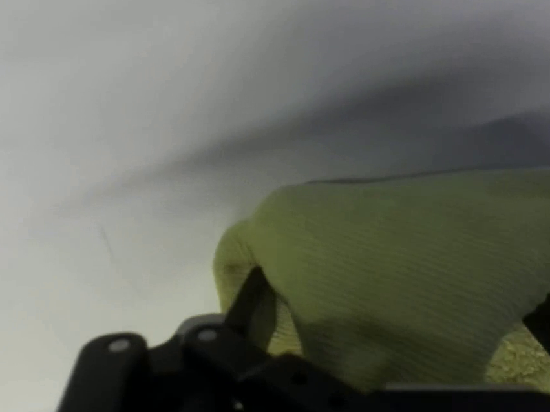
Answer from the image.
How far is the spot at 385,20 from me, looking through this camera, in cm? Around 14.4 cm.
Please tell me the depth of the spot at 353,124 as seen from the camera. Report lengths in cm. It's roughly 15.5 cm from the lens.
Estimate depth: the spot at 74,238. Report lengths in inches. Estimated at 7.3 in.
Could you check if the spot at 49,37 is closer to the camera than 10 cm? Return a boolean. false
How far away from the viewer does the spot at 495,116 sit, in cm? It's 14.7 cm away.
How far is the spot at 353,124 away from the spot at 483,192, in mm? That's roughly 47 mm.
